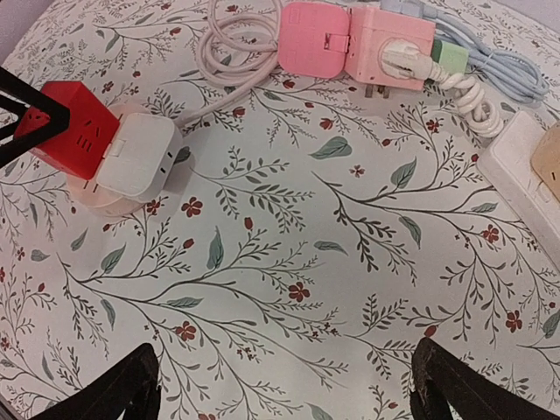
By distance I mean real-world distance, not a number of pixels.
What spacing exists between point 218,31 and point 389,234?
27.3 cm

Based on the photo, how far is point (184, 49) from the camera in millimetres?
289

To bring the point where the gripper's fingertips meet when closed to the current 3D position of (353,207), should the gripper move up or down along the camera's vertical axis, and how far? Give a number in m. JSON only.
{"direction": "up", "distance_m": 0.053}

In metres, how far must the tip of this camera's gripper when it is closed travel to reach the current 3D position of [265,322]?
0.109

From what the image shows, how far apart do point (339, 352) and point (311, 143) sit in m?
0.161

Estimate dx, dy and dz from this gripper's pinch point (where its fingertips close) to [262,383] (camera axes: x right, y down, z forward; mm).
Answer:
(-15, 70, 91)

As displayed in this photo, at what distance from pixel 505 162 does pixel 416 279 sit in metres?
0.121

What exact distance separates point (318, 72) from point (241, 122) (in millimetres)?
80

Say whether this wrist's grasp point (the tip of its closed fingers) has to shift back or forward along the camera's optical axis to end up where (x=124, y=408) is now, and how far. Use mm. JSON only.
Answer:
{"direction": "back", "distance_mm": 25}

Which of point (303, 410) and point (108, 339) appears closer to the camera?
point (303, 410)

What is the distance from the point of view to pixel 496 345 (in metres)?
0.174

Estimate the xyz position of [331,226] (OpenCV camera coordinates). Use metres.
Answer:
(0.036, 0.013, 0.216)

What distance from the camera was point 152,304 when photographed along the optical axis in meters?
0.208

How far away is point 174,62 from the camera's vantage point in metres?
0.284

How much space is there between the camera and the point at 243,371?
0.188 m

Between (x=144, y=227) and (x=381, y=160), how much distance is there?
20.0 cm

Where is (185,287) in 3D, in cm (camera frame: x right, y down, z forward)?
(-7.2, 5.9, 21.0)

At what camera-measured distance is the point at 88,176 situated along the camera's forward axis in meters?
0.205

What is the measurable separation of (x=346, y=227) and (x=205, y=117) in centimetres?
15.6

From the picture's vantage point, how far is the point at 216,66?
270 millimetres

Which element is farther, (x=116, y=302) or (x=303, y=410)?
(x=116, y=302)

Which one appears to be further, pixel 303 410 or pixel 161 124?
pixel 161 124

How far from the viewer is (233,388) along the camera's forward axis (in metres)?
0.185

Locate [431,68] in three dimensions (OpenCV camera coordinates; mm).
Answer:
(107, -99, 178)

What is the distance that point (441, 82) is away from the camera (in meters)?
0.187
